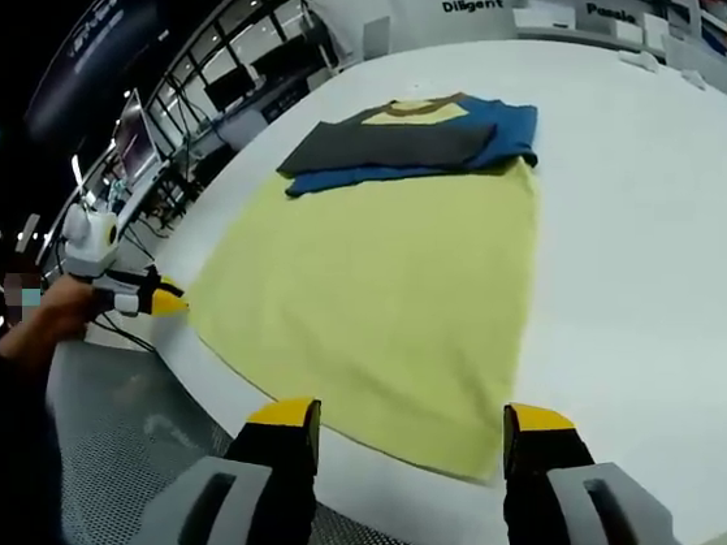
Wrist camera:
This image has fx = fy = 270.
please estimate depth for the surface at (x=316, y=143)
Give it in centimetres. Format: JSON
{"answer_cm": 38.1}
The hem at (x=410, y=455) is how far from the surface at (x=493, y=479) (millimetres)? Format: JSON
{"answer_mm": 45}
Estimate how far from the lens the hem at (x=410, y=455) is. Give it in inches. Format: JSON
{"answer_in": 4.7}
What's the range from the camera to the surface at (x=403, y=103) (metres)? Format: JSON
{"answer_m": 0.376}
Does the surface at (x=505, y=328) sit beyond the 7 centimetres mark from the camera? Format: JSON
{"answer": true}
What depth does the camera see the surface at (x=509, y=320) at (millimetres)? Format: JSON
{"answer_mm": 137}
